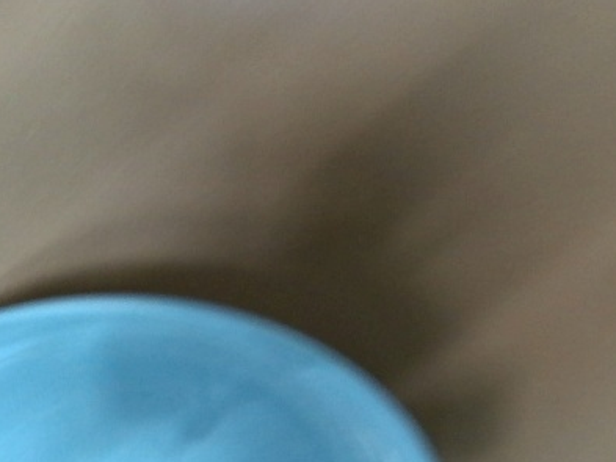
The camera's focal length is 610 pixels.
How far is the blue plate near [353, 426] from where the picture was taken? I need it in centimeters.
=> 18.0 centimeters
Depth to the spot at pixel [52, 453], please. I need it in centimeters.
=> 18.2 centimeters
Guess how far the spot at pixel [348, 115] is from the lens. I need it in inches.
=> 6.5 inches
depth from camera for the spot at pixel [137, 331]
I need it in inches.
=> 6.6 inches
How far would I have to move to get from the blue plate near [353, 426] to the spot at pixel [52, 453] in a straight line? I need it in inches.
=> 3.6 inches
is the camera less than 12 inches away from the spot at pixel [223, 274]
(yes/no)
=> yes
